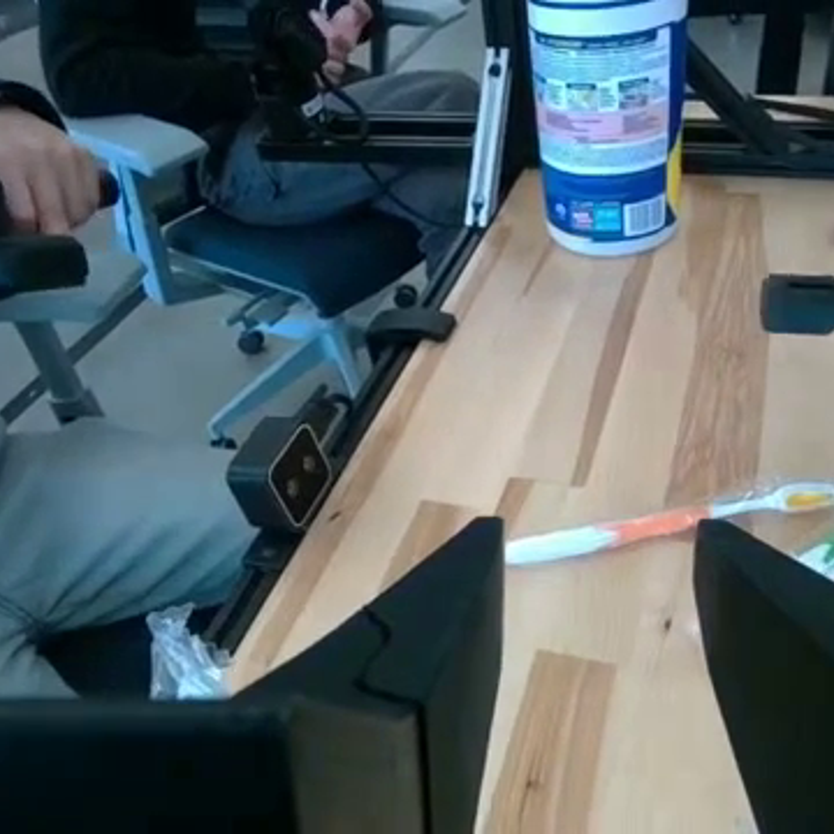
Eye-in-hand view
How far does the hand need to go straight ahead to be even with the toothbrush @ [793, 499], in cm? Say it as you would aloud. twenty-six centimetres
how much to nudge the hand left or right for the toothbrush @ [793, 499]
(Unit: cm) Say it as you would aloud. right thirteen centimetres
